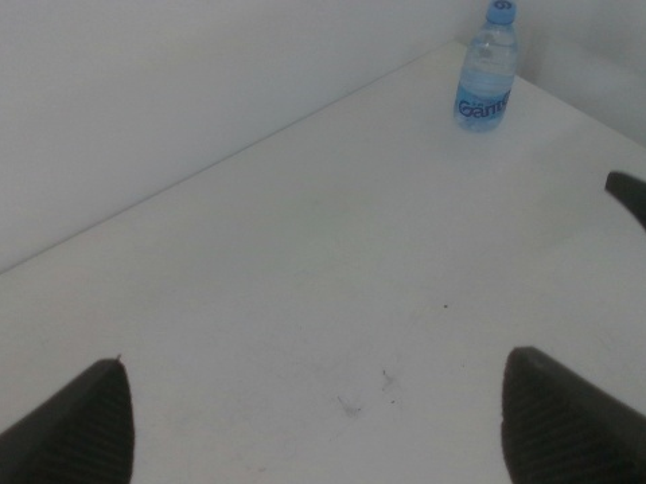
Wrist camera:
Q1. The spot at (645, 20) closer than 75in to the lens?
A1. yep

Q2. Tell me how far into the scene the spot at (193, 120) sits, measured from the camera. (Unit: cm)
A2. 72.2cm

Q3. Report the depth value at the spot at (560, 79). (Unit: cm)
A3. 99.2cm

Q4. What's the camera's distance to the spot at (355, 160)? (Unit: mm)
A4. 784mm

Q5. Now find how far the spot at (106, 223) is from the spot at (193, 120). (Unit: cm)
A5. 16.1cm

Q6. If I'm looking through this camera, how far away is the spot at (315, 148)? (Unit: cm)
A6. 80.2cm

